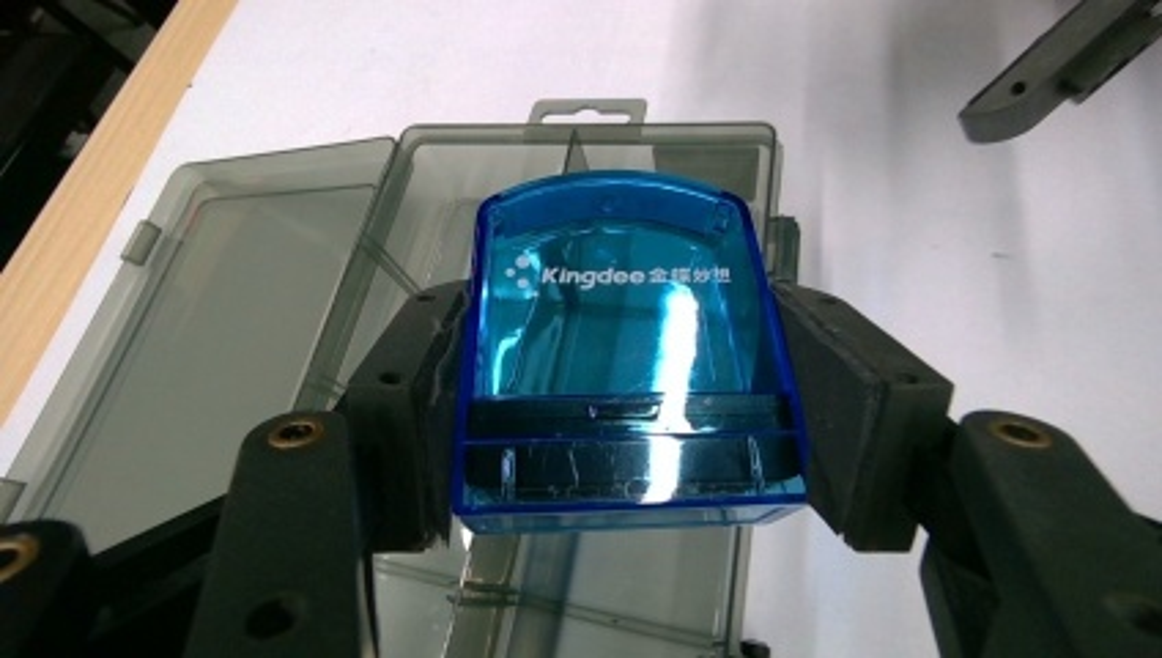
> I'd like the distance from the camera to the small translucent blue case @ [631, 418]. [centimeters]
It's 8.6 centimeters away.
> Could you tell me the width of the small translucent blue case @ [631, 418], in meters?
Close to 0.050 meters.
